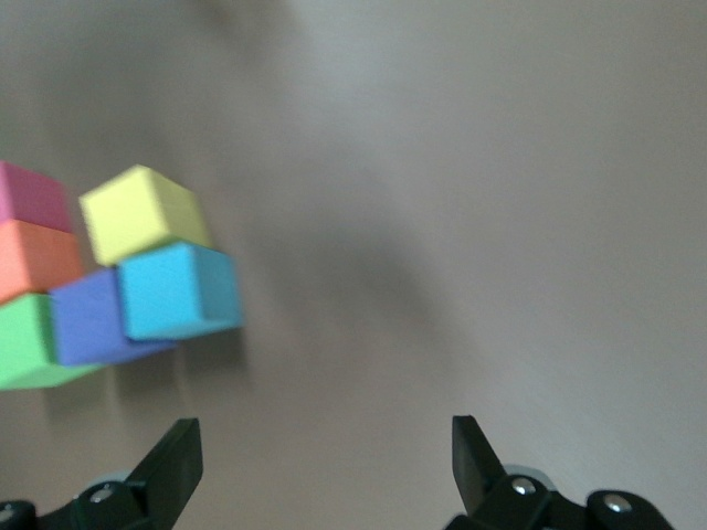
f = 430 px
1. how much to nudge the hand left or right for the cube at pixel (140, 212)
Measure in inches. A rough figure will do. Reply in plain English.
Measured sideways from the fingers, the position of the cube at pixel (140, 212) is 6 in left.
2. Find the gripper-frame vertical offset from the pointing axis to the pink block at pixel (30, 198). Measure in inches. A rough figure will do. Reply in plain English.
The up/down move of the end effector in its own frame that lines it up with the pink block at pixel (30, 198) is 4 in up.
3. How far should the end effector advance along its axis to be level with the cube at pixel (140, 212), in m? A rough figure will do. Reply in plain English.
Looking down the gripper's axis, the fingertips are behind the cube at pixel (140, 212) by 0.17 m.
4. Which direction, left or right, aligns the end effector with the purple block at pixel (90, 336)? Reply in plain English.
In the photo, the purple block at pixel (90, 336) is found to the left of the gripper.
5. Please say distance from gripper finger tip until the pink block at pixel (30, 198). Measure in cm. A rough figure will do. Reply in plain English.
Measured at the fingertips, my distance to the pink block at pixel (30, 198) is 37 cm.
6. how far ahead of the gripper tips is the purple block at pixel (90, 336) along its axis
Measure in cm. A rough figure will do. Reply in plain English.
Along the gripper's pointing direction, the purple block at pixel (90, 336) lies ahead of the fingertips by 15 cm.
